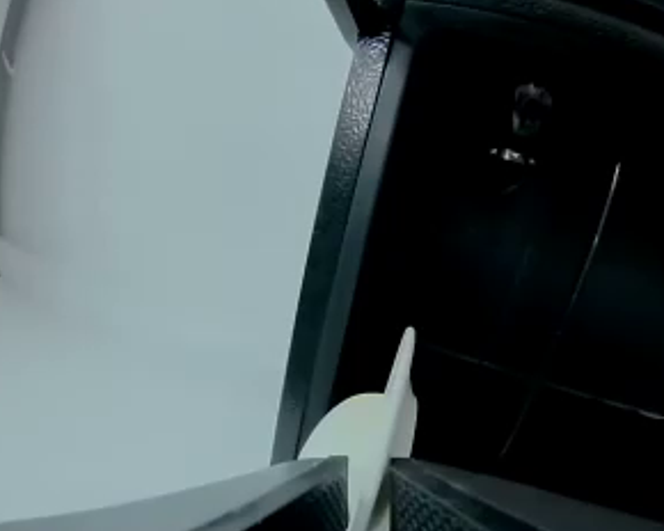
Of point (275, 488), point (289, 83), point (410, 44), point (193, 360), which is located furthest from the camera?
point (193, 360)

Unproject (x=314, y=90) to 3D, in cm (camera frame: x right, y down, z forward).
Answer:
(-3.6, -33.4, 63.3)

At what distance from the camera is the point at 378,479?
0.10 meters

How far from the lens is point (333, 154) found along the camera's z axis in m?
0.18

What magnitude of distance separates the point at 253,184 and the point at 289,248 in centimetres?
15.3

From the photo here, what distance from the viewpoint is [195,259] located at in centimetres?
78.3

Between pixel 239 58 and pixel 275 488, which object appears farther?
pixel 239 58

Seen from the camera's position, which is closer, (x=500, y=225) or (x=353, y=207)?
(x=353, y=207)

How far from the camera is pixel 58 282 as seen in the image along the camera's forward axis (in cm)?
100.5

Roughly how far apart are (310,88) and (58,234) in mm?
919

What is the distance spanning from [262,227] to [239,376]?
1.169 feet

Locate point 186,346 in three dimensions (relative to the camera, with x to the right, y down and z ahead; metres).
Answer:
(-0.369, 0.199, 0.834)

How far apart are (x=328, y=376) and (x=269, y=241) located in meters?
0.54

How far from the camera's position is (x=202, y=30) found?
0.69m

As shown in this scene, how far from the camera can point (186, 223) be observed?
0.78 meters

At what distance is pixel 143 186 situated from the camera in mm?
809

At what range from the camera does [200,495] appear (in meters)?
0.07

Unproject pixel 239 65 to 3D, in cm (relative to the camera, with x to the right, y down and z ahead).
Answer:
(-19.8, -41.9, 67.7)

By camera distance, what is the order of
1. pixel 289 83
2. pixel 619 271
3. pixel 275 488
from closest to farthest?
pixel 275 488
pixel 619 271
pixel 289 83

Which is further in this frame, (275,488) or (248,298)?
(248,298)

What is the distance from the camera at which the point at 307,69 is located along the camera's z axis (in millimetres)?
631

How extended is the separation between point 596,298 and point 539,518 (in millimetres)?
448

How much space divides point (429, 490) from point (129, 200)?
95.7 cm
